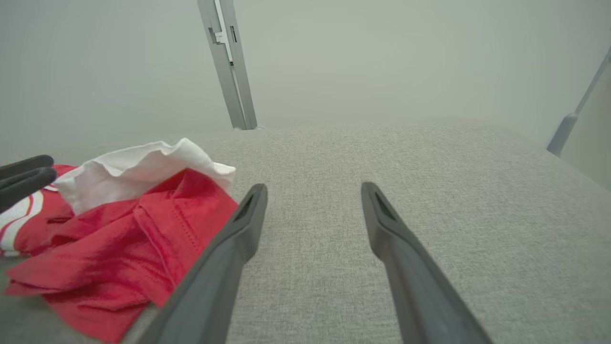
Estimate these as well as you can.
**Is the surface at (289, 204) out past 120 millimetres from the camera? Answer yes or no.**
yes

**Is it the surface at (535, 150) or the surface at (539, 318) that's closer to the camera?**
surface at (539, 318)

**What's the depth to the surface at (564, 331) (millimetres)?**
129

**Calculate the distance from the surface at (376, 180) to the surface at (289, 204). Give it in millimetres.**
98

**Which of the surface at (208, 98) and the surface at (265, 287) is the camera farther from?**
surface at (208, 98)

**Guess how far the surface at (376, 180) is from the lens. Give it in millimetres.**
253

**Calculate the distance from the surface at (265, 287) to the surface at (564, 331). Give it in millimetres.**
186

